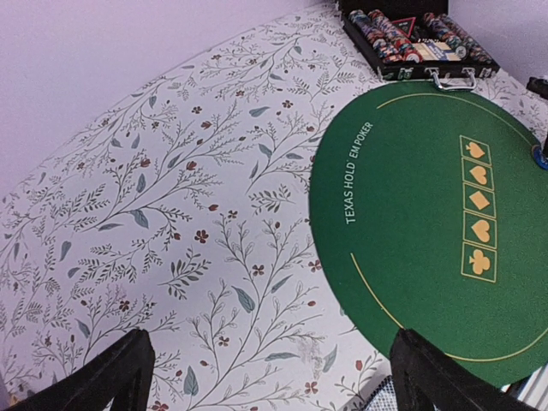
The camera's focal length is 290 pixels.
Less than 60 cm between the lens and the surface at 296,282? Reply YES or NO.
YES.
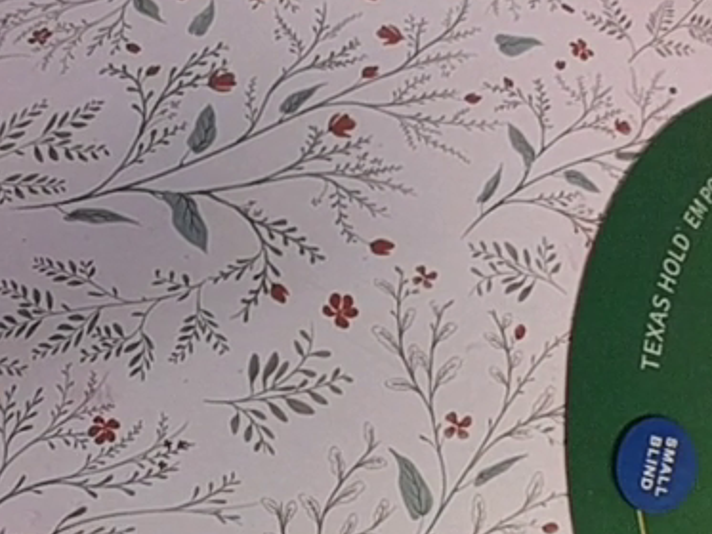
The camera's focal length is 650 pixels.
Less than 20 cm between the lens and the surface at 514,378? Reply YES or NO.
NO.
